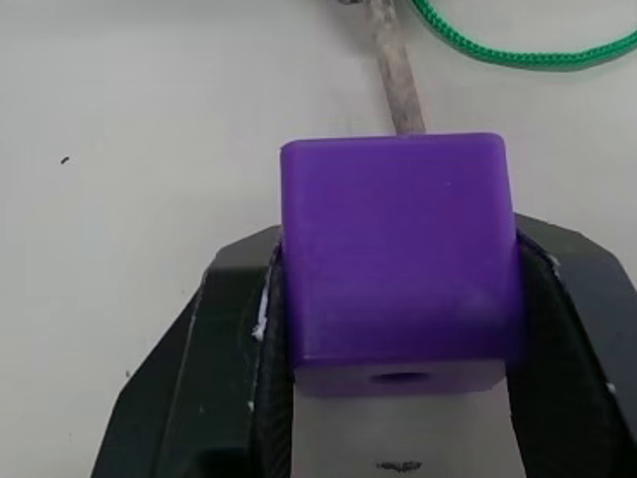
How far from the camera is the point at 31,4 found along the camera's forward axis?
0.418ft

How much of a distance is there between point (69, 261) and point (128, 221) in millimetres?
11

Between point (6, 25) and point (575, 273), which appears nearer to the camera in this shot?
point (575, 273)

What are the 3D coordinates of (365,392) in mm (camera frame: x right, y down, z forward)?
(6, 20, 90)

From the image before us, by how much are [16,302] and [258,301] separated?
0.177ft

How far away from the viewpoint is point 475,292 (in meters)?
0.077

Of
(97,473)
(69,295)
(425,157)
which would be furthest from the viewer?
(69,295)

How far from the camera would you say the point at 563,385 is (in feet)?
0.223

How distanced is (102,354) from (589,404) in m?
0.070

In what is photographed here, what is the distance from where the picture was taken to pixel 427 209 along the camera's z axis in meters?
0.079

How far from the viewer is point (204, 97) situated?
117 mm

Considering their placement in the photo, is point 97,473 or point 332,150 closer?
point 97,473

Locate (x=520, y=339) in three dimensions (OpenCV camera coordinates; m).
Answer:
(0.023, 0.011, 0.076)

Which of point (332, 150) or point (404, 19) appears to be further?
point (404, 19)

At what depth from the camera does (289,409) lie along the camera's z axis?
0.082m

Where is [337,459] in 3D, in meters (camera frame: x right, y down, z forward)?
(0.002, 0.028, 0.089)

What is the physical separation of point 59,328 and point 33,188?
0.025 metres

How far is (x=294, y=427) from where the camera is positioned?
9.1cm

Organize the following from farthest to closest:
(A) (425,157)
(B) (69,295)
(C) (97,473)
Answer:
1. (B) (69,295)
2. (A) (425,157)
3. (C) (97,473)

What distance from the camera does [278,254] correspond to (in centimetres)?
8.3

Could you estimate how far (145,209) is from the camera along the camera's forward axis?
4.37 inches

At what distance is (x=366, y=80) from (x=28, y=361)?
0.231 feet
